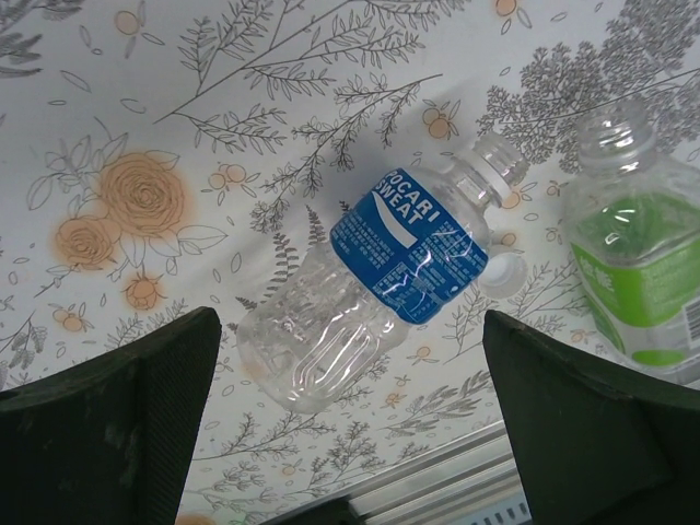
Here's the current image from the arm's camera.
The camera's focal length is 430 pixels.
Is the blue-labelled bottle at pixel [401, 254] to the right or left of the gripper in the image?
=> right
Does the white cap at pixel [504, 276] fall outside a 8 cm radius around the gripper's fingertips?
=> Yep
